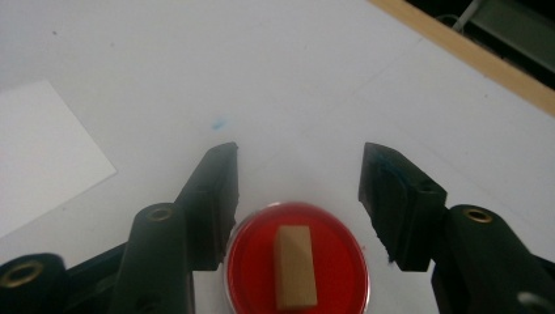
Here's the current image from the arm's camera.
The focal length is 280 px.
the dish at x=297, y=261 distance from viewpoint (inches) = 5.0
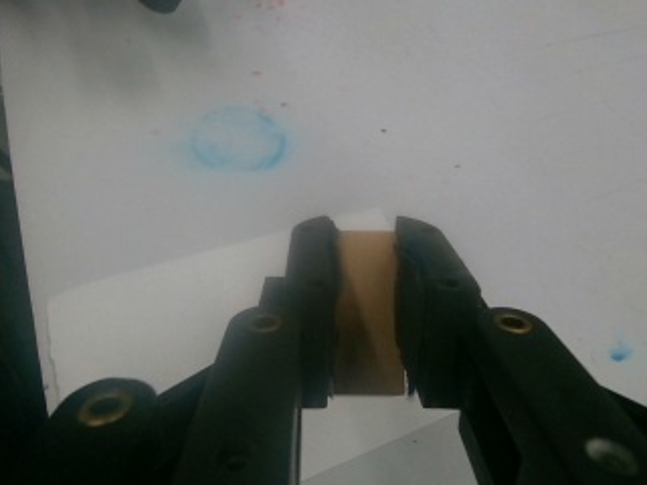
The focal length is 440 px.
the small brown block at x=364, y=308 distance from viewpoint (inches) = 3.8
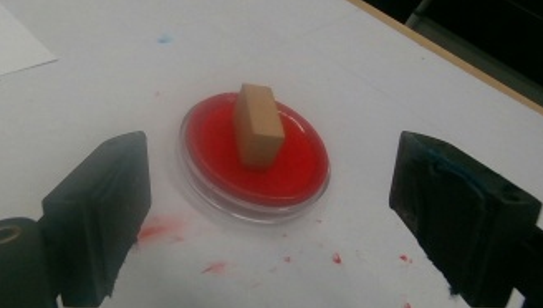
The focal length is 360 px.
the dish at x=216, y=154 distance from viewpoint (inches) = 6.6
